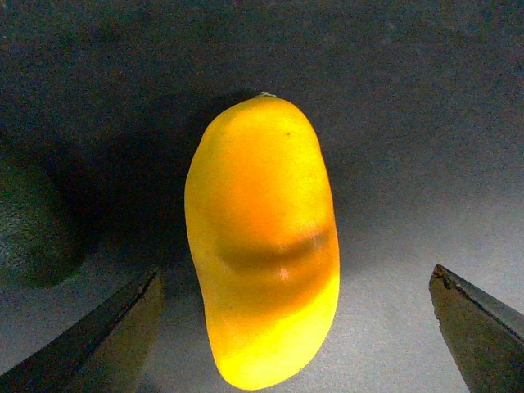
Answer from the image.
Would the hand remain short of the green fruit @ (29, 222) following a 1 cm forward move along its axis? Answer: Yes.
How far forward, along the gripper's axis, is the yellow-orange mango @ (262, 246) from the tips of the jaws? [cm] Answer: It's 1.2 cm.
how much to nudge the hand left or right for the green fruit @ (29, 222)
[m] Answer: Estimate: 0.095 m to the left.
